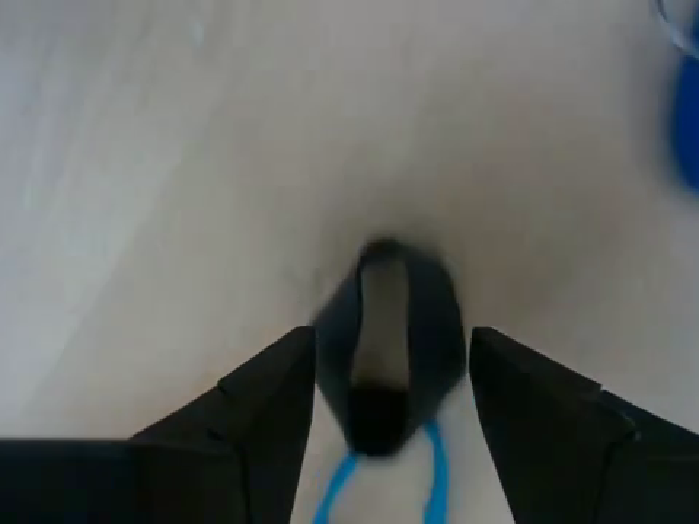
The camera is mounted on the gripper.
Estimate the distance from the camera to the black clip at (385, 342).
[1] 3.3 cm
[2] 10.2 cm
[3] 5.8 cm
Answer:
[2]
So how far away from us is the spot at pixel (562, 28) in this picture?
[1] 25.9 cm
[2] 42.5 cm
[3] 9.7 cm
[4] 15.8 cm
Answer:
[3]
How far into the scene is the spot at pixel (70, 28), counting from the camera?
[1] 25.3 cm
[2] 52.2 cm
[3] 107.6 cm
[4] 12.3 cm
Answer:
[4]
Estimate the real-world distance between the spot at pixel (70, 28) and the spot at pixel (584, 411).
[1] 29.9 cm
[2] 61.1 cm
[3] 14.6 cm
[4] 125.0 cm
Answer:
[3]
What's the range from the camera to the spot at pixel (303, 371)?
[1] 8.9 cm
[2] 17.9 cm
Answer:
[1]
distance the black clip at (385, 342) and the spot at pixel (551, 347)
[1] 0.5 cm
[2] 1.1 cm
[3] 2.1 cm
[4] 4.2 cm
Answer:
[4]
